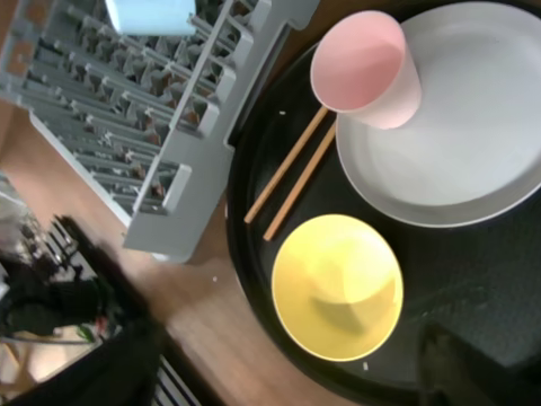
would 70 cm of forward travel leave the gripper short of the pink cup near (363, 72)
Return a boolean. False
Relative to the hand, does the pink cup near (363, 72) fall on the left or right? Right.
gripper cam: up or down to line up with the pink cup near (363, 72)? Up.
